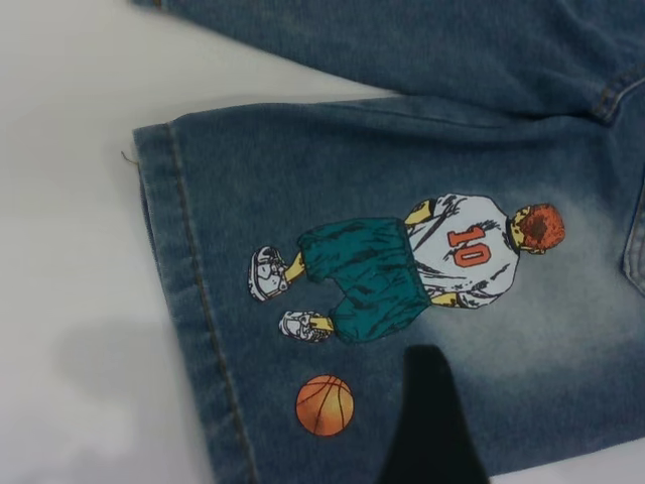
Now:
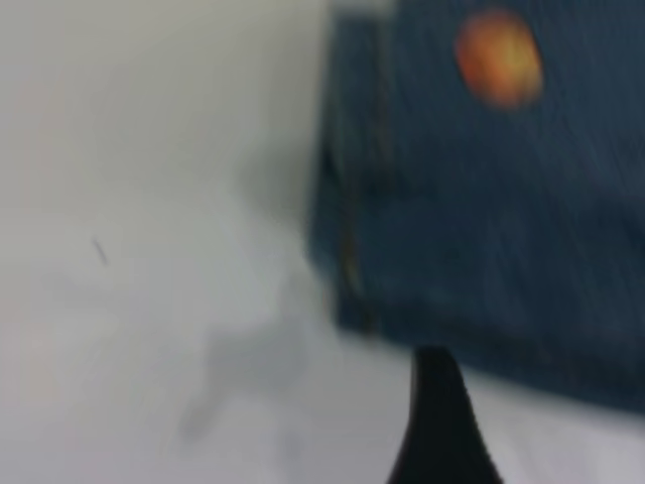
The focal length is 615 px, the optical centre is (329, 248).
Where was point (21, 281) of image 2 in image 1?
out of view
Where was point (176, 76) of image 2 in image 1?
out of view
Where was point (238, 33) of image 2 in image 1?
out of view
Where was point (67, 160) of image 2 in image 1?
out of view
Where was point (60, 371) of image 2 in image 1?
out of view
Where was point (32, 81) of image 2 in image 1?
out of view
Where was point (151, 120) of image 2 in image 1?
out of view
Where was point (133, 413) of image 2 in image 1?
out of view
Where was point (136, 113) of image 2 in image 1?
out of view
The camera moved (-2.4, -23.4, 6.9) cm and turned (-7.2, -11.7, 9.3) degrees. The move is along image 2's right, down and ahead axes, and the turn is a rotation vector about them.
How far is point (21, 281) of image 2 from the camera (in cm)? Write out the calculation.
Match in image 1: out of view, so can't triangulate
Depth by eye: about 24.0 cm
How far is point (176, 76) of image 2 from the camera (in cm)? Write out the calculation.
Match in image 1: out of view, so can't triangulate
Depth by eye: about 24.1 cm
